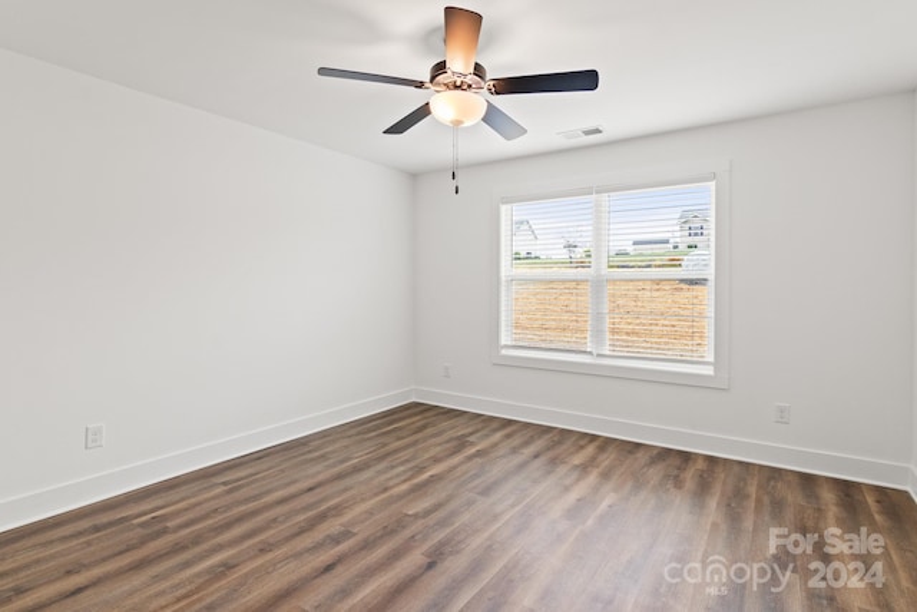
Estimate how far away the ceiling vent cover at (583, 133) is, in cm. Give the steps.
Endpoints: (560, 136), (603, 129)
Actual size: about 34.1 cm
Apparent size = sqrt((603 - 560)^2 + (136 - 129)^2) = 44 px
Focal length: about 480 px
Depth = focal length * actual size / apparent size = 480 * 34.1 / 44 = 372.0 cm
